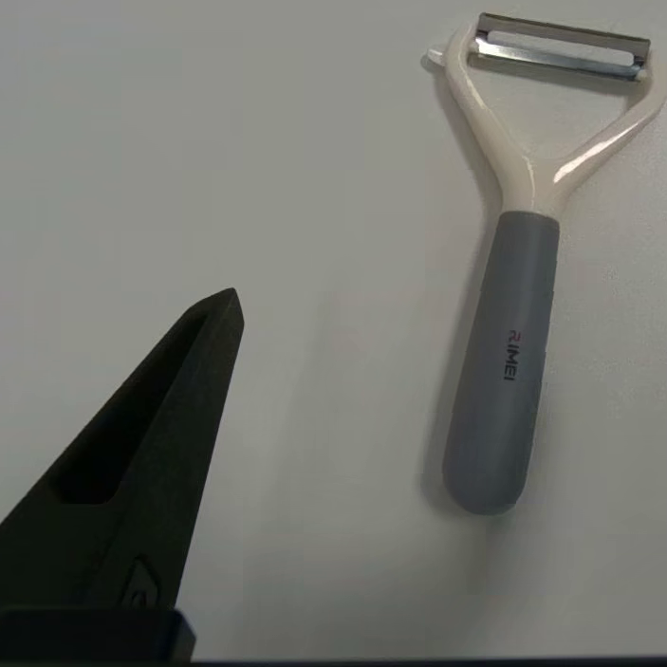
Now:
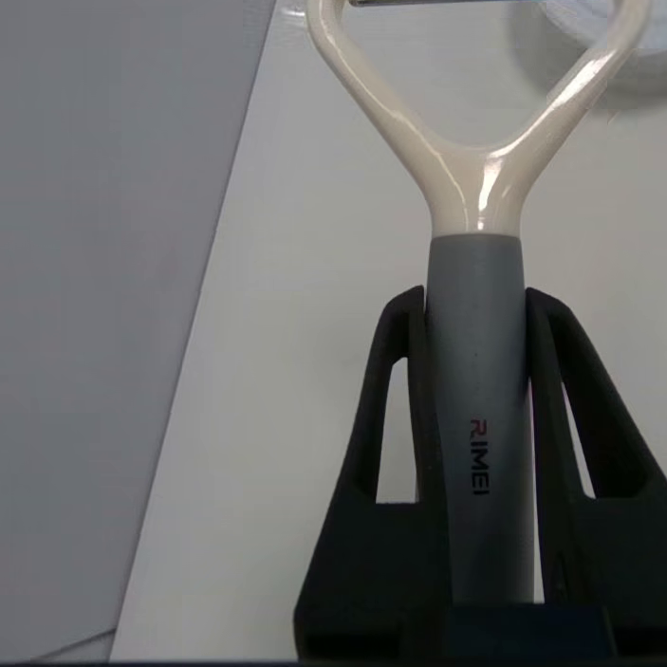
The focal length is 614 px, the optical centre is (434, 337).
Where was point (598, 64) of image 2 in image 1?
moved
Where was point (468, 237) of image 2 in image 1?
moved
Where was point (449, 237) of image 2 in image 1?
moved
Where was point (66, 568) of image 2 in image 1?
out of view
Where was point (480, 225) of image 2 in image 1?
moved
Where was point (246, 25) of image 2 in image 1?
out of view
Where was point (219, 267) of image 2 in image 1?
out of view
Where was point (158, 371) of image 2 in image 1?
out of view
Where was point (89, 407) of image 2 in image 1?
out of view
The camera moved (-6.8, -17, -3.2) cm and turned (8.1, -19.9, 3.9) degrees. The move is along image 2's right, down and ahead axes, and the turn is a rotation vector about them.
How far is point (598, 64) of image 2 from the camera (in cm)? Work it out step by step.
Same point in image 1: it moved, so can't triangulate
Depth by eye ≈ 11.9 cm
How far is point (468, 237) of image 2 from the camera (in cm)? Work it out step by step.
Same point in image 1: it moved, so can't triangulate
Depth by eye ≈ 11.1 cm
